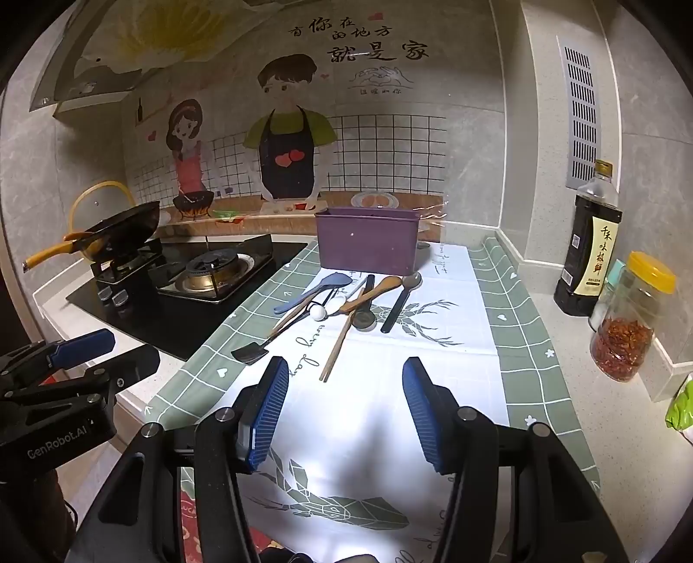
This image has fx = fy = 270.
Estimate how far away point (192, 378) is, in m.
0.275
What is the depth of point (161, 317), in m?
0.392
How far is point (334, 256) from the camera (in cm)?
50.2
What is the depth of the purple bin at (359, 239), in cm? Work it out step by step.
True span ≈ 18.1 cm
Opposite edges: (317, 235), (416, 243)
Span in the image = √((416 − 317)² + (243 − 235)²) = 99 px
Distance = focal length × true span / span in the image = 270 × 18.1 / 99 = 49.4 cm
